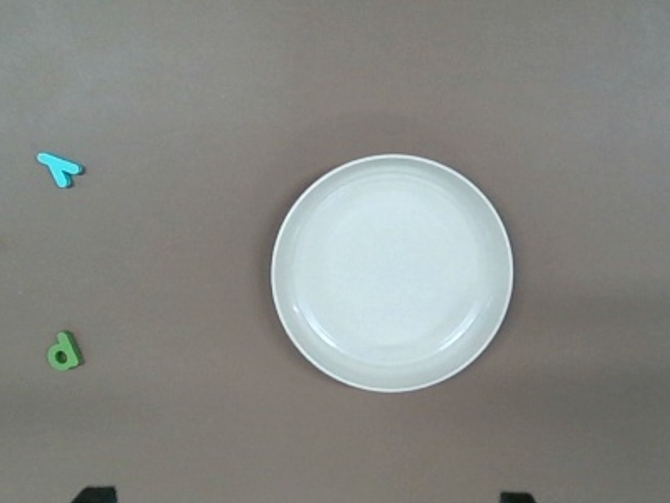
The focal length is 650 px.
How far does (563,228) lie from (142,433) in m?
0.413

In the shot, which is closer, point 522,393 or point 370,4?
point 370,4

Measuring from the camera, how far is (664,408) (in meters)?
0.564

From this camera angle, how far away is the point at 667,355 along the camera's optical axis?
0.557 m

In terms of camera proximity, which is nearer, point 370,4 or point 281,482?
point 370,4

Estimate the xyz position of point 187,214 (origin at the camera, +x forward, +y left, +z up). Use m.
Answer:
(0.551, 0.124, 0.031)

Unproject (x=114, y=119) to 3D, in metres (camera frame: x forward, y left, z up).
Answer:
(0.541, 0.181, 0.109)

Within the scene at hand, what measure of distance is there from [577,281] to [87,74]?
0.444m

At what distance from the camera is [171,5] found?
52.6 centimetres

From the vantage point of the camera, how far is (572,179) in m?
0.538

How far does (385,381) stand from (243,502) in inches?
7.03

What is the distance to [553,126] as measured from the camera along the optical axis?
1.744 feet

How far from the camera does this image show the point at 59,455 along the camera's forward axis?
59.0 centimetres

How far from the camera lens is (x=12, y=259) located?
22.10 inches

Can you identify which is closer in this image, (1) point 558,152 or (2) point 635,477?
(1) point 558,152

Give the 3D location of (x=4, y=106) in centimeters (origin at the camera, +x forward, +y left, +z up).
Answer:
(54.2, 27.2, 11.9)

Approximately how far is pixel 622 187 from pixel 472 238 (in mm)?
135

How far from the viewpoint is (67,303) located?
0.566 metres

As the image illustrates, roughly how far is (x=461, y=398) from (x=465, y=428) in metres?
0.029

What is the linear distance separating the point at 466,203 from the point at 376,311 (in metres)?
0.119

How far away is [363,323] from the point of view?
556mm
